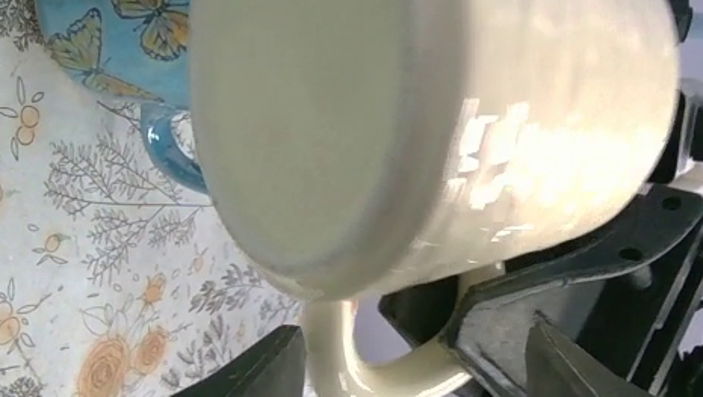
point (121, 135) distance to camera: 343 mm
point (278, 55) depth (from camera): 122 mm
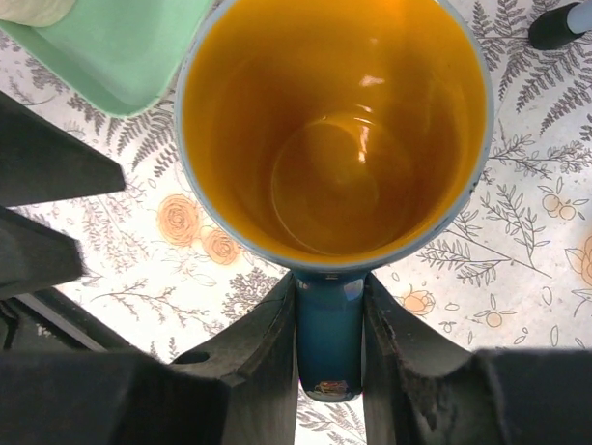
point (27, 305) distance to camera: 391 mm
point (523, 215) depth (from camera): 233 mm
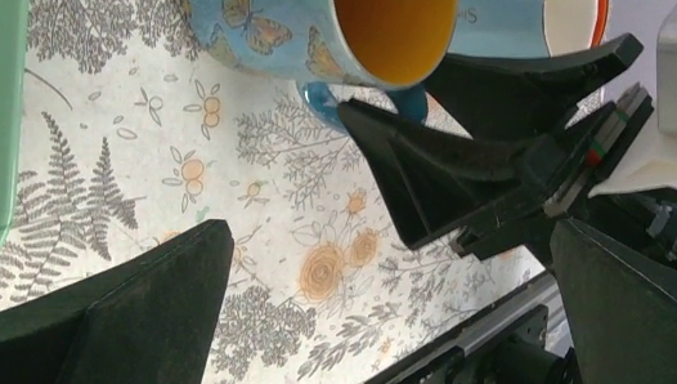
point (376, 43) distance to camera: 272 mm
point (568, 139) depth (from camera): 205 mm
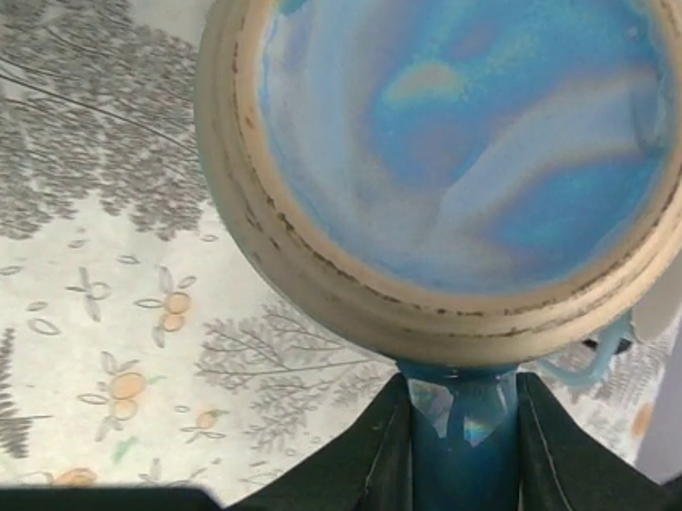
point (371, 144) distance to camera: 100 mm
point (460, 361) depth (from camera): 98 mm
